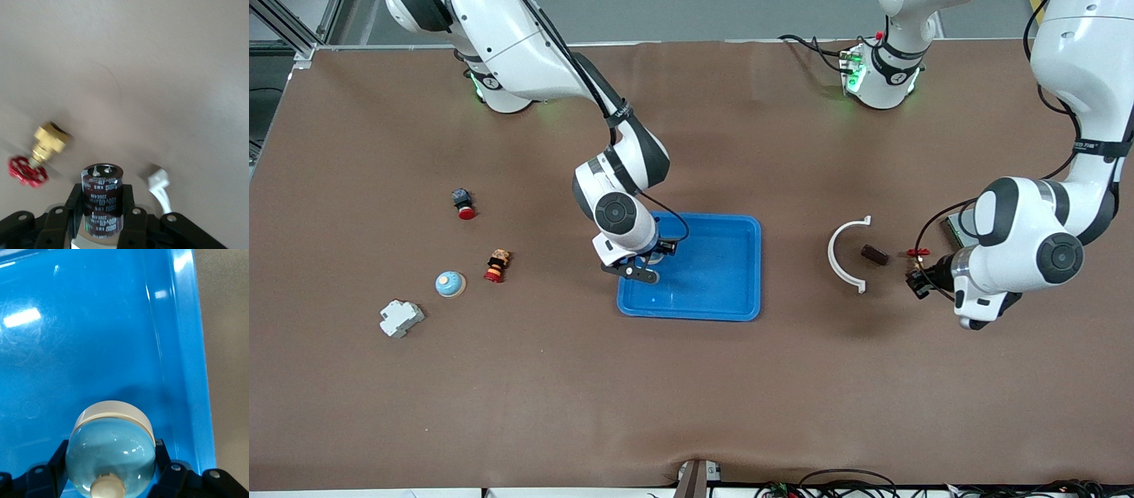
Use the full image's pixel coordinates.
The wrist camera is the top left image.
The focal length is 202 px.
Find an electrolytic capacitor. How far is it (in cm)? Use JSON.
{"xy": [102, 199], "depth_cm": 13.3}
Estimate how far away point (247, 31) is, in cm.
20.6
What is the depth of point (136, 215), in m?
0.114
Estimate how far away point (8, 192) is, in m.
0.298
